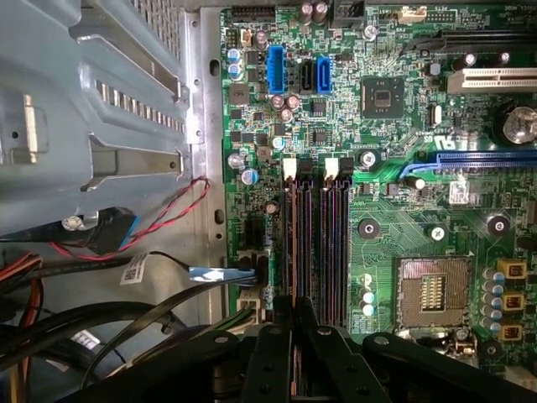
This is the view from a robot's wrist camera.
1. how wide the empty processor socket is? Use mm. Just the number.
41
2. Give the depth of the empty processor socket relative to the camera. Use mm. Just the number.
191
